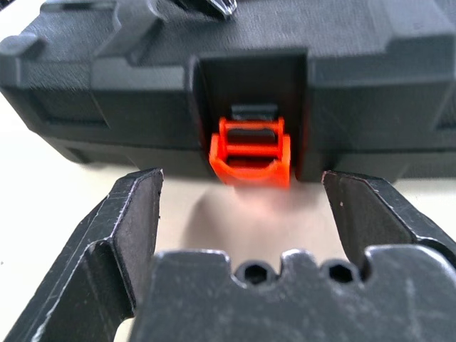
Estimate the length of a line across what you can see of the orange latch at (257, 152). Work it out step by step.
Real span ≈ 2.8 cm
Endpoints: (209, 152), (290, 152)
Span in pixels = 290 − 209 = 81 px
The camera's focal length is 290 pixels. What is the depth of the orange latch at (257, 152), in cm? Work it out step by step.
Depth = focal length × real span / span in pixels = 290 × 2.8 / 81 = 10.0 cm
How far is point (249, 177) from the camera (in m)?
0.101
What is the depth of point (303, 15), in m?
0.101
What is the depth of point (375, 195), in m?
0.072
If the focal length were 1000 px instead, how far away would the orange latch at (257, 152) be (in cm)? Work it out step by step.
Depth = focal length × real span / span in pixels = 1000 × 2.8 / 81 = 34.6 cm
